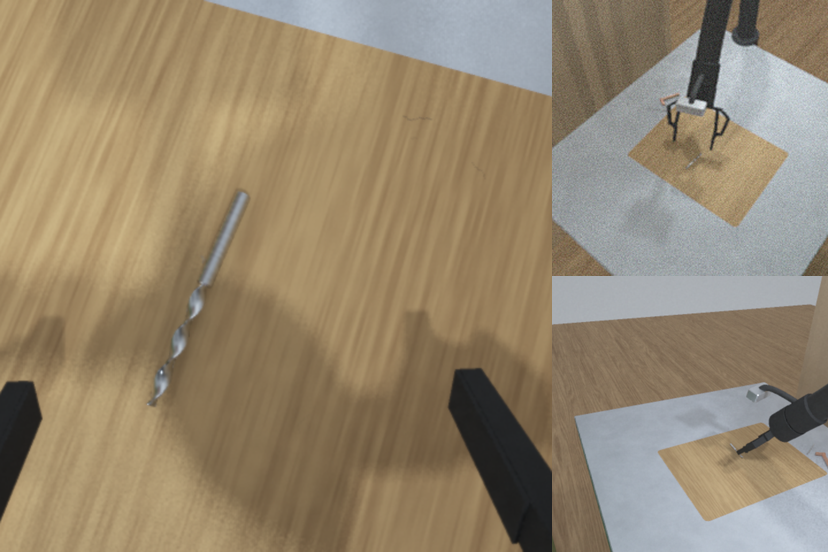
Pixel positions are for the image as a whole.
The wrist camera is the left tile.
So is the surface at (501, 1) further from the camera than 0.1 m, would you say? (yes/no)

Yes.

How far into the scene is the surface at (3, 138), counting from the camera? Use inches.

6.9 in from the camera.

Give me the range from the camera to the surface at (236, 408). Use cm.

16.1 cm, roughly.

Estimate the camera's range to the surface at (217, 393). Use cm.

Estimated at 16.2 cm.

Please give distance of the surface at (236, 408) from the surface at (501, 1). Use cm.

That's roughly 14.8 cm.

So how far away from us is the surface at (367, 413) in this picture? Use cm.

The camera is 16.2 cm from the surface at (367, 413).

